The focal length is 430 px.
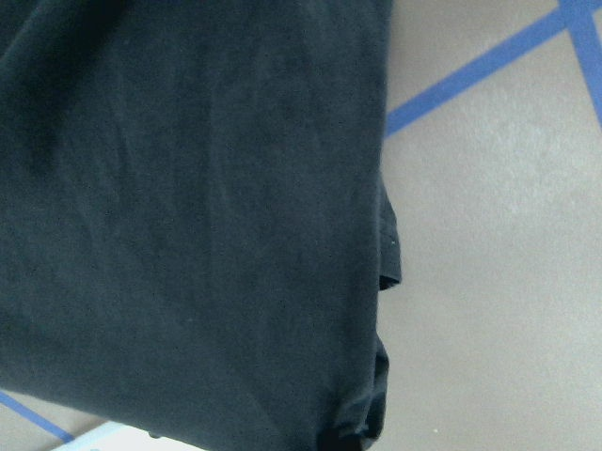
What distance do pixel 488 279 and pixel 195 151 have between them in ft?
0.56

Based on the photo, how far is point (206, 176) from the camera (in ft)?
0.66

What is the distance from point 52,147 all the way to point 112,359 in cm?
11.6

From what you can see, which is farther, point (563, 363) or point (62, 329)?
point (563, 363)

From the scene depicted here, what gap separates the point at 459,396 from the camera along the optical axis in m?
0.29

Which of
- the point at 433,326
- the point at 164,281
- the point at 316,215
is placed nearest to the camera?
the point at 316,215

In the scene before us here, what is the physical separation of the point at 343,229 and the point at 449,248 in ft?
0.22

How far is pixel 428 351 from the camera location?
0.878ft

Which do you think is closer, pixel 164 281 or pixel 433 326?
pixel 164 281

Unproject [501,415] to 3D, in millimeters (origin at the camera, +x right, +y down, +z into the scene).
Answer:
(137, 132, 299)

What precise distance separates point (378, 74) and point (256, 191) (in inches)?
2.87

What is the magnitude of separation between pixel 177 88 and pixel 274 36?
4.8 cm

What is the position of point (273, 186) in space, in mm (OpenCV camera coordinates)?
(-13, -17, 196)

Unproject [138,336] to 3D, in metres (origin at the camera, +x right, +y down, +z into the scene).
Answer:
(-0.087, 0.060, 0.232)

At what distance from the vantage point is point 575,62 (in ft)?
0.60

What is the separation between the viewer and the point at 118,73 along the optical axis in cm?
19.0

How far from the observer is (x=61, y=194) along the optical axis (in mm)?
212

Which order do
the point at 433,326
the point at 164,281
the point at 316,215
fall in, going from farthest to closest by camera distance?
the point at 433,326
the point at 164,281
the point at 316,215

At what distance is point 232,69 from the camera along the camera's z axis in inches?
7.27

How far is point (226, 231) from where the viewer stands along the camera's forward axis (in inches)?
8.13

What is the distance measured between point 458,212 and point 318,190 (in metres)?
0.08

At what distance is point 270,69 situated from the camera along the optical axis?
0.598ft

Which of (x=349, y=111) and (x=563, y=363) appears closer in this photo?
(x=349, y=111)
